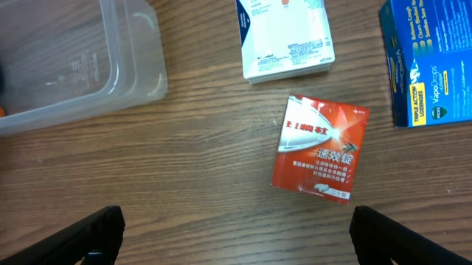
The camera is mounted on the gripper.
Aligning the fingers with the container seen at <82, 66>, as seen in the wrist camera, takes a vertical move of 21 mm up.
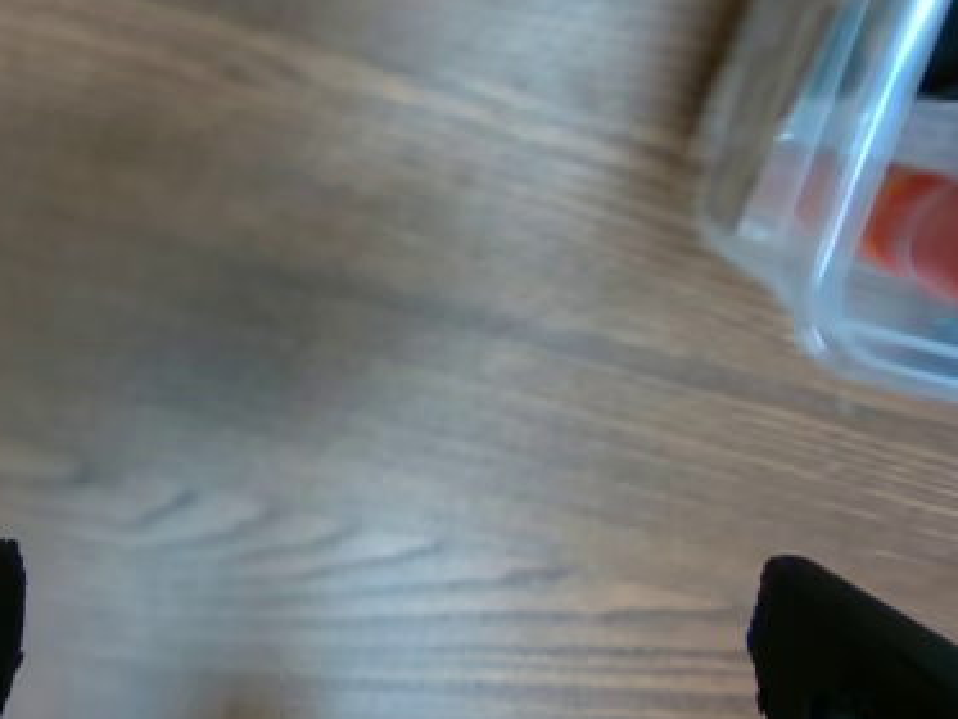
Aligning the fingers with the container seen at <812, 119>, as seen in the wrist camera, takes a vertical move of 21 mm up.
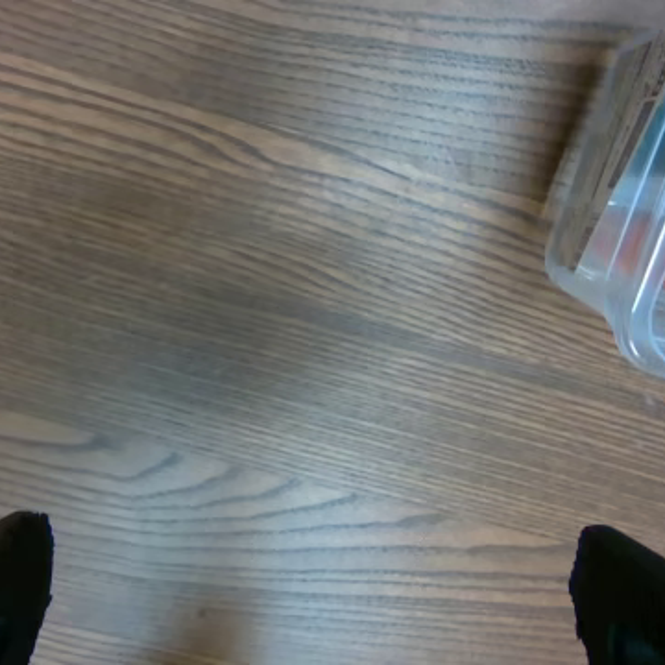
Aligning the fingers with the container seen at <638, 185>, as seen in the wrist camera, takes a vertical move of 30 mm up.
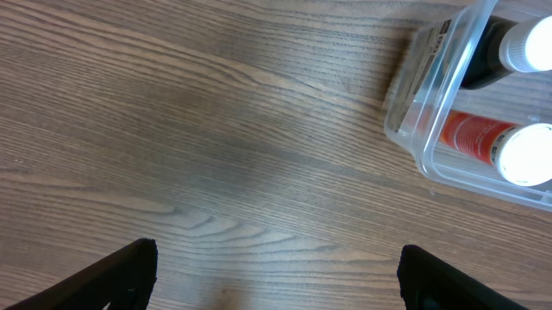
Aligning the fingers with the container seen at <426, 94>, as seen in the wrist camera, takes a vertical move of 24 mm up.
